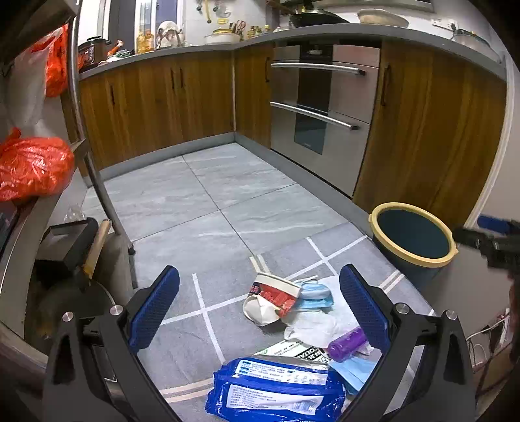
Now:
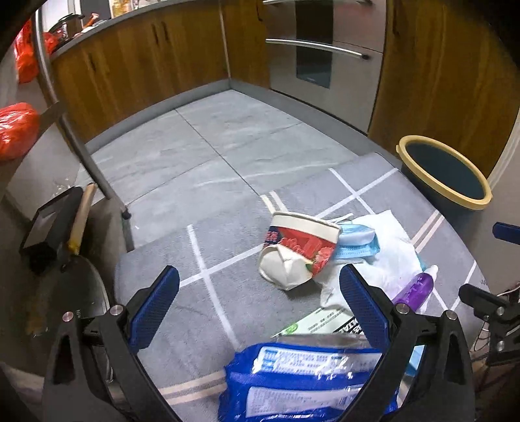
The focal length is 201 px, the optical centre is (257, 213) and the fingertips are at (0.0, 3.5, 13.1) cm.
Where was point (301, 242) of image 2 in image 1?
[274, 295]
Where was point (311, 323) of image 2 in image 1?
[277, 350]
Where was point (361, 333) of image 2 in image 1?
[314, 360]
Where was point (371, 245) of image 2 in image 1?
[327, 299]
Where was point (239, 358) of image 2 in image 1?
[224, 368]
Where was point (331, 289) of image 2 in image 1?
[293, 327]
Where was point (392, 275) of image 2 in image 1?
[341, 321]
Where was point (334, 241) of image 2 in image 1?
[296, 296]
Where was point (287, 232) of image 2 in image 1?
[265, 287]
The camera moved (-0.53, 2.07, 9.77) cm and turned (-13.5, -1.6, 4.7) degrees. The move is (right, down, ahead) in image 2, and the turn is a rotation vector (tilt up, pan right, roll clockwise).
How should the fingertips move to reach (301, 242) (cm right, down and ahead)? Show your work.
In image 1: (274, 295)
Lens distortion: small
Without the rotation = (274, 295) rotated by (13.5, 1.6, -4.7) degrees = (283, 242)
Disparity in x = 283 - 301 = -18 px
Pixels from centre = 283 - 257 = 26 px
Depth = (focal length · move right - pixels from centre · move ahead) / disparity = (201 · (-0.53) - 26 · 9.77) / (-18) = (-106.53 - 254.02) / (-18) = -360.55 / (-18) = 20.0 cm
Right of the camera ≈ 4.6 cm
Down from the camera ≈ 3.0 cm
From the fingertips = (right, down, depth) - fingertips = (4.6, 3.0, 20.0) - (0.0, 3.5, 13.1) = (4.6, -0.5, 6.9) cm
Would closing now pinch that exact spot? no
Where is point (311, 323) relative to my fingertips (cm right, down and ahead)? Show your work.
In image 1: (277, 350)
Lens distortion: too large to triangulate
Depth ≈ 17.0 cm
Right of the camera ≈ 5.4 cm
Down from the camera ≈ 10.9 cm
From the fingertips = (right, down, depth) - fingertips = (5.4, 10.9, 17.0) - (0.0, 3.5, 13.1) = (5.4, 7.4, 3.9) cm
Would closing now pinch that exact spot? no
